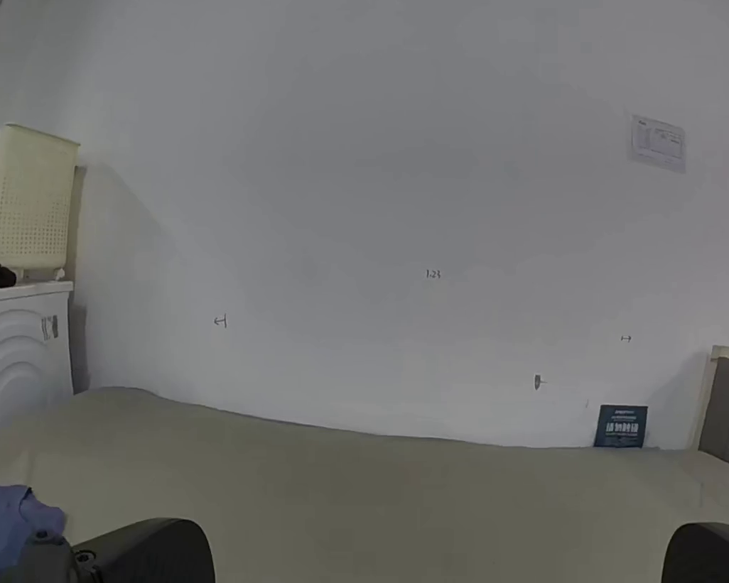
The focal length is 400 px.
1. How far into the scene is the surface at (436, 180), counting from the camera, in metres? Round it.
approximately 1.12 metres
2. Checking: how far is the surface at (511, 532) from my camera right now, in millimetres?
approximately 609 millimetres
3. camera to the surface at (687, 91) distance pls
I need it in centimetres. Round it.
approximately 95 centimetres
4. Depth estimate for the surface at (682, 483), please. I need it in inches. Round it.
approximately 28 inches
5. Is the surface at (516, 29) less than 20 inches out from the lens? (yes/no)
no
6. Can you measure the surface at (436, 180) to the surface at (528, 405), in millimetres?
approximately 712 millimetres
